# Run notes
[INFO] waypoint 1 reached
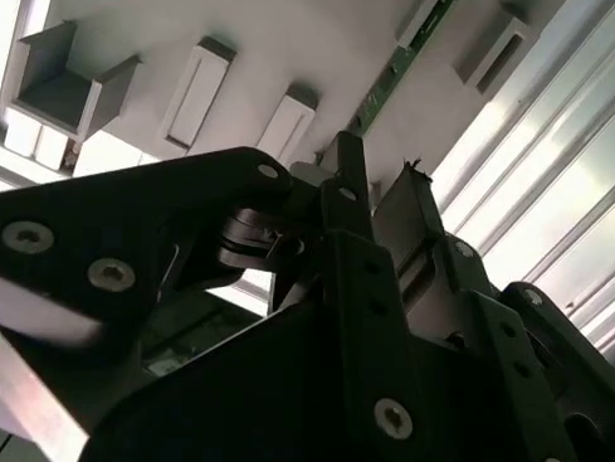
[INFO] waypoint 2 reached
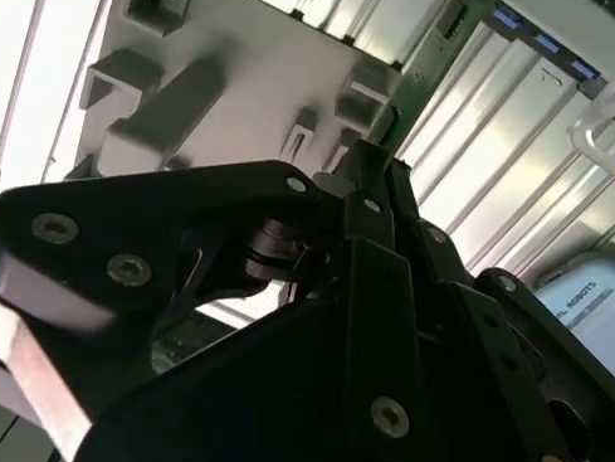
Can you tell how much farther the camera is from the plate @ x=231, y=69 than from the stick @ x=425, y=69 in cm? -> roughly 20.5cm
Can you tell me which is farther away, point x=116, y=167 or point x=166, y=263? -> point x=116, y=167
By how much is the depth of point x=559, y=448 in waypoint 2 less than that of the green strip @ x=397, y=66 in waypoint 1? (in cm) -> 16.0cm
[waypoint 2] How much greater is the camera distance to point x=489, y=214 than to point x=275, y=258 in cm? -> roughly 30.4cm
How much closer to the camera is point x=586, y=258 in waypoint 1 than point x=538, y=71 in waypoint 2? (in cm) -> 4.6cm
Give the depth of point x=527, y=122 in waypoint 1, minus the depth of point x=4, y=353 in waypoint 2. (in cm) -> 17.7cm
